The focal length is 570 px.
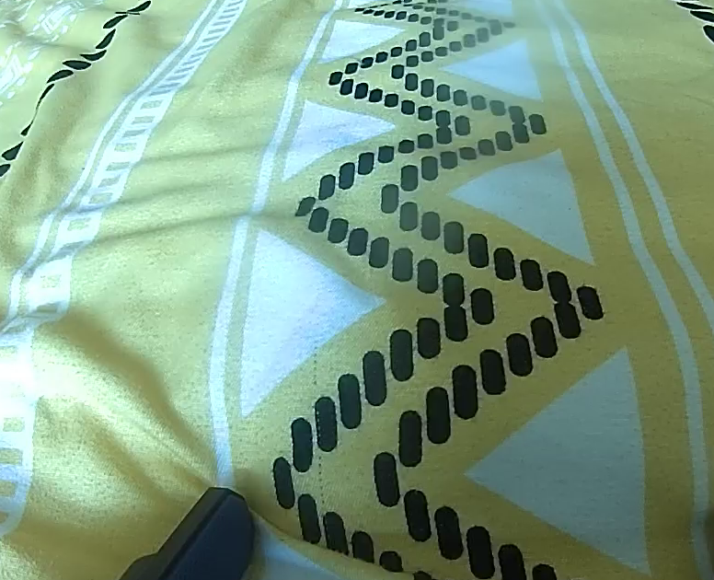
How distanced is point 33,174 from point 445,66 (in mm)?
167

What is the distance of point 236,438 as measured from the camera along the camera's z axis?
0.110 meters

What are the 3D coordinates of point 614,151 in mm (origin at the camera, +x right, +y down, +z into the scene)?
(70, -40, 144)

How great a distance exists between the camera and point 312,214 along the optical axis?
0.486 ft

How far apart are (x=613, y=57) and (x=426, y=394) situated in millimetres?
148

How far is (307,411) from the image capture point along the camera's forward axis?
0.362 ft

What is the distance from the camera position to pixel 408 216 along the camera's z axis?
0.140 meters

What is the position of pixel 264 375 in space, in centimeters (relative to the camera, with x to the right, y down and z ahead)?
(-2.0, 1.7, 11.8)

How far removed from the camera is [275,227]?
0.147 m

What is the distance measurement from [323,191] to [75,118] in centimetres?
15.2

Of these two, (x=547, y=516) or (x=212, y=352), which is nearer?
(x=547, y=516)

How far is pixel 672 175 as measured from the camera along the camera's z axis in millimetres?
134

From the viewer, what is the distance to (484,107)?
6.60 inches

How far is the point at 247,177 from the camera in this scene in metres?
0.165

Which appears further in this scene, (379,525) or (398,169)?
(398,169)

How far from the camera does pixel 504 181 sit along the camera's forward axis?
14.3 centimetres

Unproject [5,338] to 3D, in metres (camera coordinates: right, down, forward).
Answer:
(-0.103, 0.011, 0.142)

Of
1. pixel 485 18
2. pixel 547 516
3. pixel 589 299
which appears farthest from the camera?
pixel 485 18

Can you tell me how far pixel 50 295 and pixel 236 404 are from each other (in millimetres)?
78

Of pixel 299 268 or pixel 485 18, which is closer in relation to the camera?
pixel 299 268

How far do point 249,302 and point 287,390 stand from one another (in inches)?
1.05

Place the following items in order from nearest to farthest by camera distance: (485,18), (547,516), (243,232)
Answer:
1. (547,516)
2. (243,232)
3. (485,18)

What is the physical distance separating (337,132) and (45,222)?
106mm
